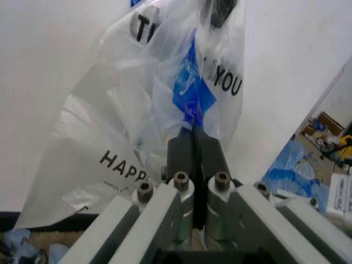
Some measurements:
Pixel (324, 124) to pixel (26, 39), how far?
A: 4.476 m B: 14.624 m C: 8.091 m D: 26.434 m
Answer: A
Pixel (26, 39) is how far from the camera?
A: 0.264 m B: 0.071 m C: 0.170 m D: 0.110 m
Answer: A
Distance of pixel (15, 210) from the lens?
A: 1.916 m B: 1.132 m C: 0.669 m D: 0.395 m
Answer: D
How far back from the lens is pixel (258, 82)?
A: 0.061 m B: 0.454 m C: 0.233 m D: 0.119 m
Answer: B
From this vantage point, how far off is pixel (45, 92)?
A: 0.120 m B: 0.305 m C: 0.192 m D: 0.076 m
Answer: B
